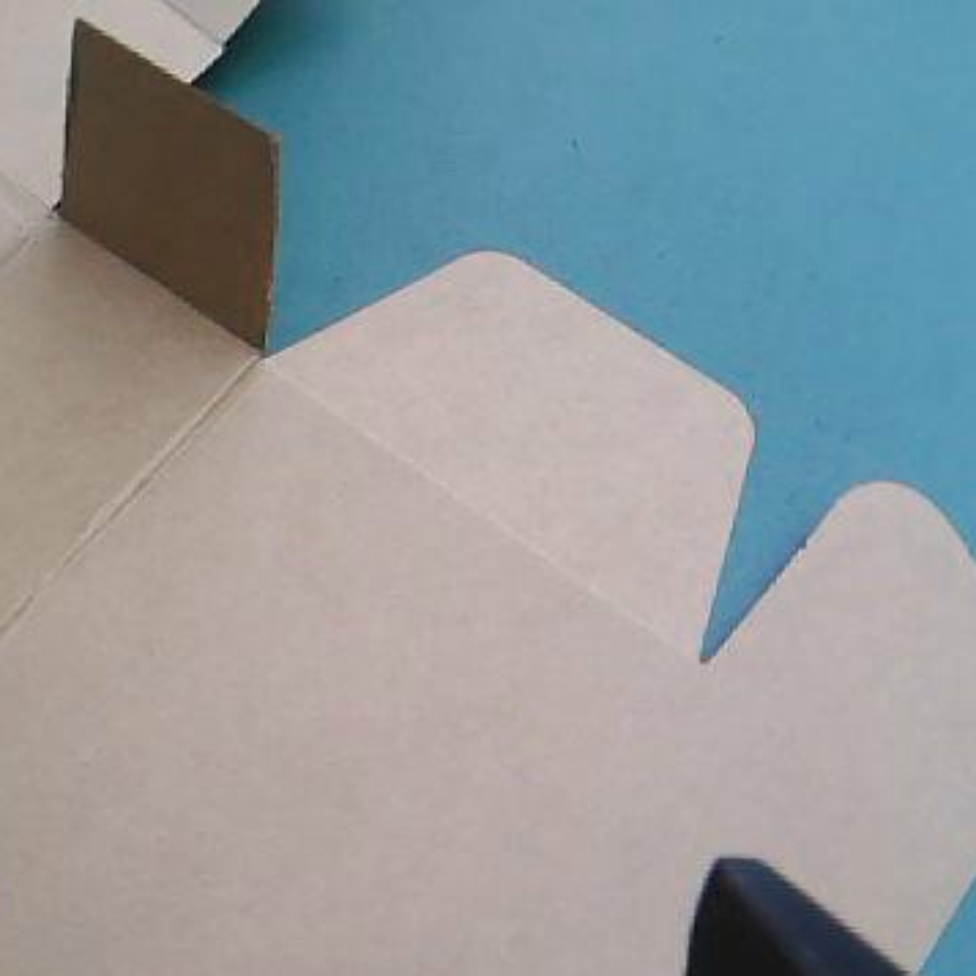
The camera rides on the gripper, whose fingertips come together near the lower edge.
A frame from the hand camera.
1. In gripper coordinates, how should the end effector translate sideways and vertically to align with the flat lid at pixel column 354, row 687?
Right 0.008 meters / down 0.108 meters.
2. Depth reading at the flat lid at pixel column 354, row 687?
Roughly 0.433 meters.
